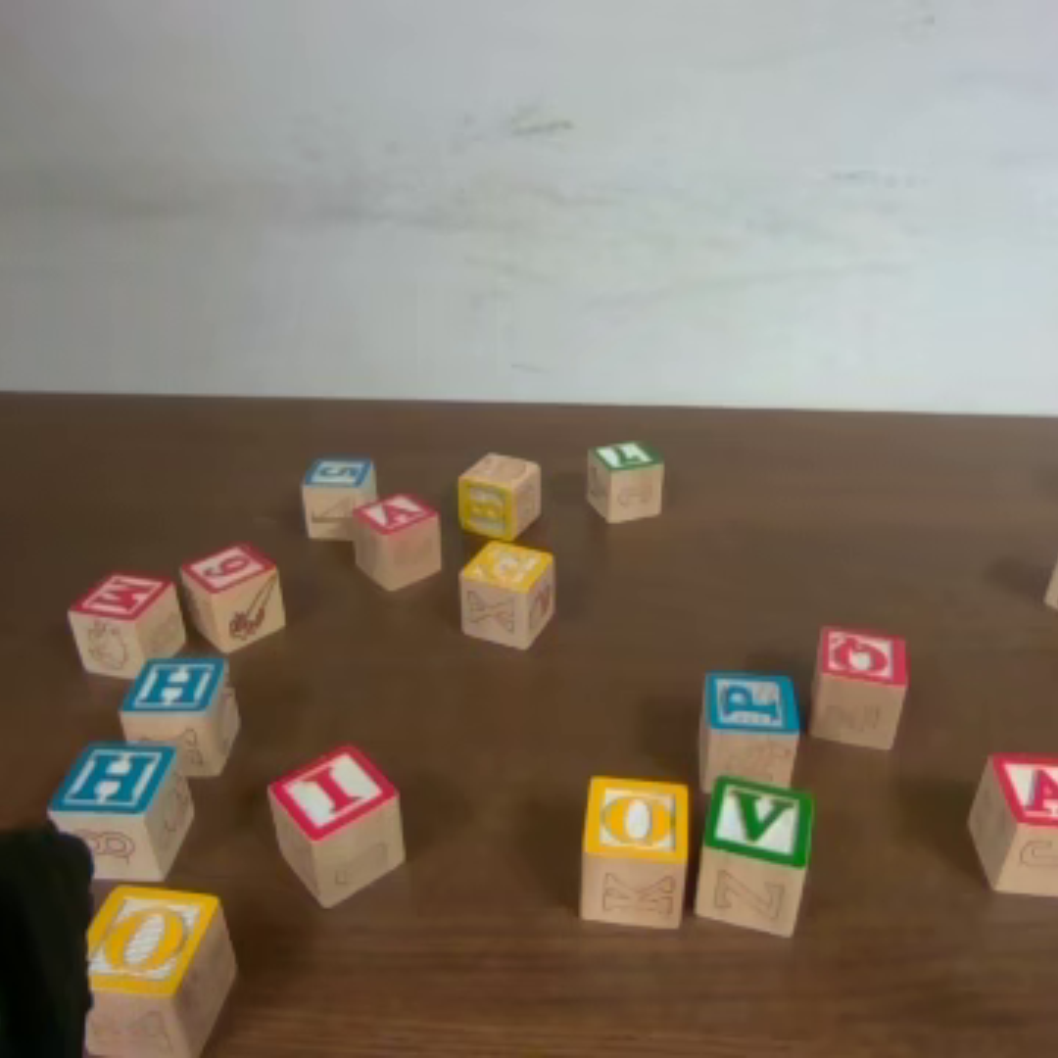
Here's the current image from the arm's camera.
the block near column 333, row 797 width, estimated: 3.7 cm
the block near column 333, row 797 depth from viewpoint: 28.7 cm
